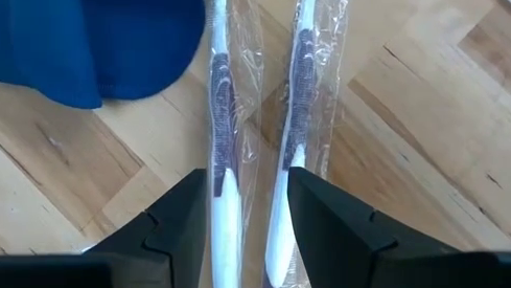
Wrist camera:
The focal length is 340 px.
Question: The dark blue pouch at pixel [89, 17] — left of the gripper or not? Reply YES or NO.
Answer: YES

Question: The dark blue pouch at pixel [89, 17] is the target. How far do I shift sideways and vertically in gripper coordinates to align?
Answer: left by 6.9 cm / up by 4.6 cm

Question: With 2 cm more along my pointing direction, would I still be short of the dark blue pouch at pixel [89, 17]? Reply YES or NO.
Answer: YES

